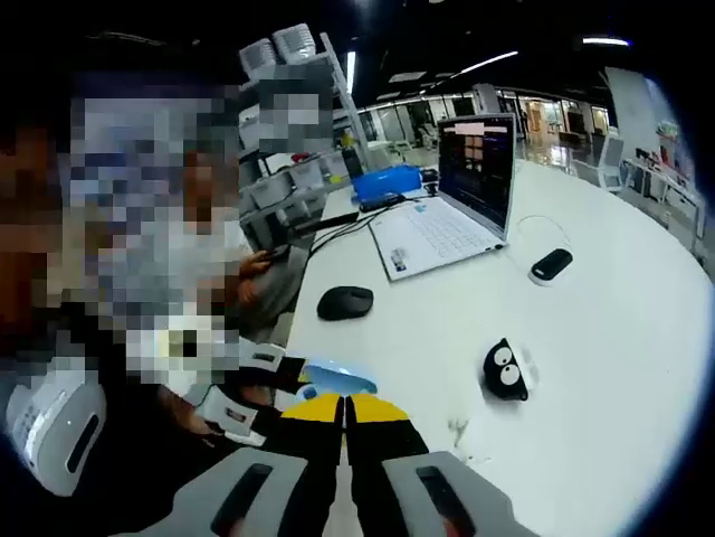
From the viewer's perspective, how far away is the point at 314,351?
351 millimetres

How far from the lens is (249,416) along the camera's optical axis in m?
0.140

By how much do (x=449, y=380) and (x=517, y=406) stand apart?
9.1 centimetres

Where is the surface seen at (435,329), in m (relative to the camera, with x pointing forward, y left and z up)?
(0.311, -0.121, -0.065)

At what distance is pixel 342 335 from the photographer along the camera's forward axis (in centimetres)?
36.2

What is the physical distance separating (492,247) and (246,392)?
45.0 cm

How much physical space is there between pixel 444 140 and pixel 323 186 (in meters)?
1.417

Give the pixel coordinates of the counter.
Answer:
(603, 336)

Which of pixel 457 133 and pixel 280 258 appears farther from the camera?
pixel 280 258

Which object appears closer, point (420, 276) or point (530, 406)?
point (530, 406)

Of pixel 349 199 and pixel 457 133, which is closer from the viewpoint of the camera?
pixel 457 133

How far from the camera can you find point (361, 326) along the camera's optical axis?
0.364 metres

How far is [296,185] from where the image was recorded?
190.0 cm

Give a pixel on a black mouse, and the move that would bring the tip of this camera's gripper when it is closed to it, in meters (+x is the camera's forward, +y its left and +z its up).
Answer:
[344,302], offset (0.253, 0.018, 0.024)

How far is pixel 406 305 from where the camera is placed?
0.367 m

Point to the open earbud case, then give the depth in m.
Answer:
[335,376], 0.133 m

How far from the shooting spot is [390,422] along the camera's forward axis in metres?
0.078

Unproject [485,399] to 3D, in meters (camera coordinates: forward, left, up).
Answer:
(0.204, -0.150, -0.128)

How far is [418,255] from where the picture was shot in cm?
44.4

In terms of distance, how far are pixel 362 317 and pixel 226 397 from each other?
259mm
